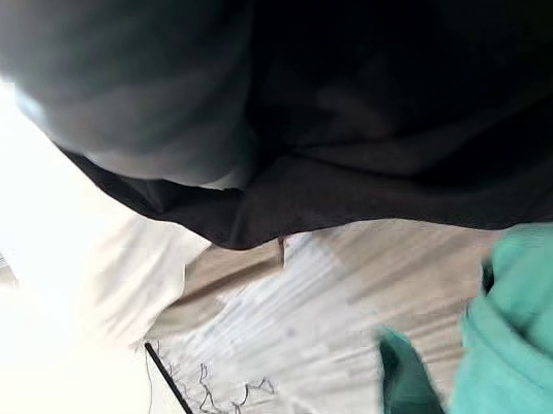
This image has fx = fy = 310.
Guess how far the spot at pixel (181, 117) is from the lens.
(1) 4 centimeters
(2) 7 centimeters
(3) 12 centimeters
(4) 21 centimeters
(2)

Depth of the spot at pixel (549, 274) from the viewer?
(1) 14 centimeters
(2) 7 centimeters
(1)

what is distance of the spot at pixel (156, 45) to the camera
Use cm. A rough figure will do.
6 centimeters

